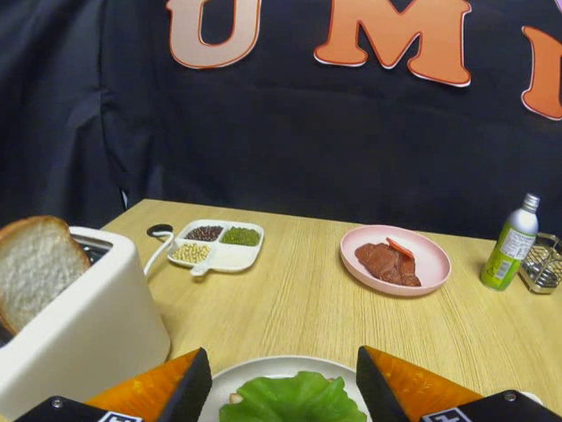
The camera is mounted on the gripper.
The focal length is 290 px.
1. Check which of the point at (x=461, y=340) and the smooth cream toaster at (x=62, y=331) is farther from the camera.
The point at (x=461, y=340).
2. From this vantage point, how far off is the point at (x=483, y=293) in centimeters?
~41.2 cm.
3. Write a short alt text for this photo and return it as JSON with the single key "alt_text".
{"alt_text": "A gripper's view of a wooden table with a toaster holding bread, a divided dish, a pink plate of food, a green bottle and lettuce on a plate, in front of a dark cloth with orange letters."}
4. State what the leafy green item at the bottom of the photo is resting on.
The leafy green item is resting on a white plate.
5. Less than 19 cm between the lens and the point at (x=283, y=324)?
No.
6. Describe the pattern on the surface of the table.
The table has a light wood-grain pattern.
